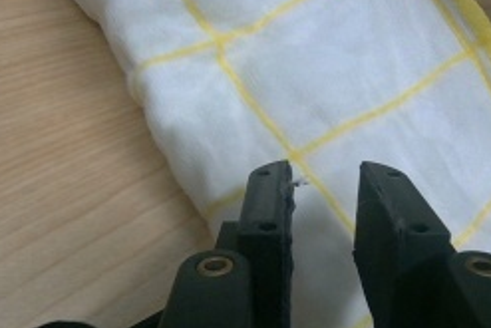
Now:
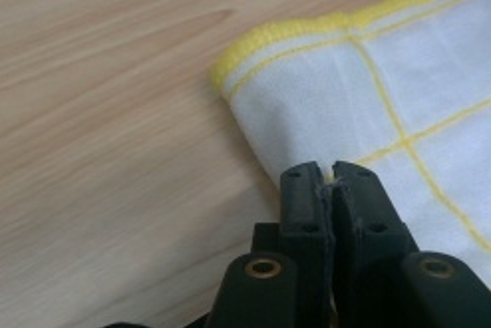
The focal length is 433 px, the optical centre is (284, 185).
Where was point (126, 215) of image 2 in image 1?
out of view
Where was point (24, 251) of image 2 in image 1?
out of view
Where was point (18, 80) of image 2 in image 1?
out of view
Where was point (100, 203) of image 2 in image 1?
out of view
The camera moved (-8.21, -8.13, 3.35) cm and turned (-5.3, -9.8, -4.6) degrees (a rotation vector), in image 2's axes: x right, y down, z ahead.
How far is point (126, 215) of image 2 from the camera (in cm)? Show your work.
Same point in image 1: out of view, so can't triangulate
Estimated depth ≈ 11.4 cm
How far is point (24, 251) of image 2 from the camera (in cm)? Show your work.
Same point in image 1: out of view, so can't triangulate
Estimated depth ≈ 10.8 cm
